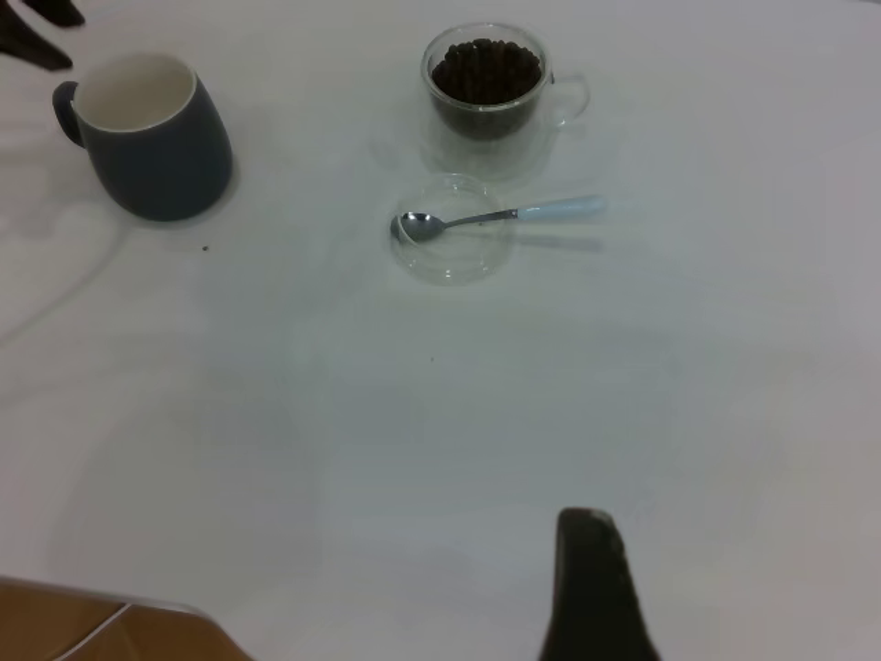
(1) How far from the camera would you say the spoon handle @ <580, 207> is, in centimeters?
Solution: 59.7 cm
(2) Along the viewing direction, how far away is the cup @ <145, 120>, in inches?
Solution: 21.4 in
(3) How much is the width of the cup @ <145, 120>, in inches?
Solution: 3.5 in
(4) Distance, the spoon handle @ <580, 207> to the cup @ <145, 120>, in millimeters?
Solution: 299 mm
